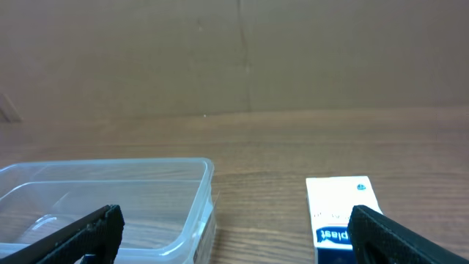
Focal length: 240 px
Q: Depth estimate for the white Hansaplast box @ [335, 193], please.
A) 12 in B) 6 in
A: A) 12 in
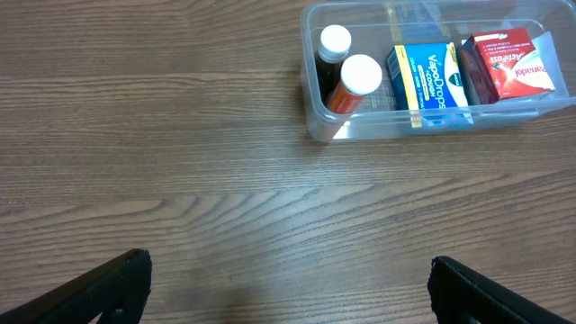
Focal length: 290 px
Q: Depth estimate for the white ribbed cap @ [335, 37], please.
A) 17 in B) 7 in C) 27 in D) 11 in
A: D) 11 in
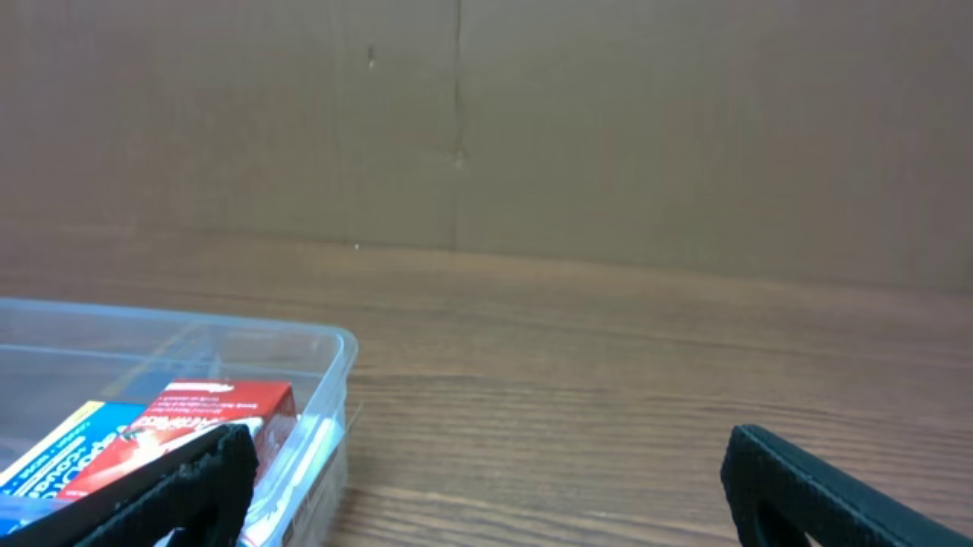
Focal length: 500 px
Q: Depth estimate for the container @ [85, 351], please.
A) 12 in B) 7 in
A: A) 12 in
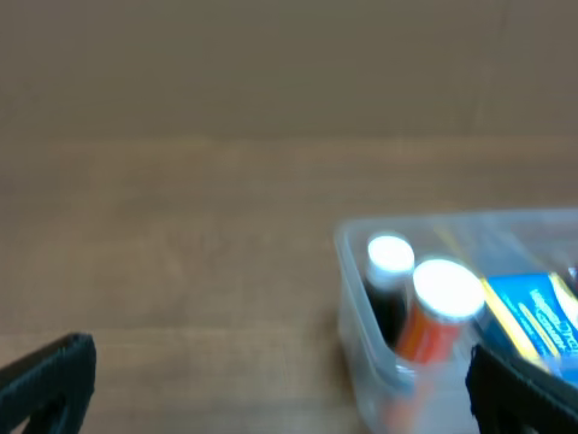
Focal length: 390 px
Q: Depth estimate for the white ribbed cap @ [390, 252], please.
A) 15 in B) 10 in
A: B) 10 in
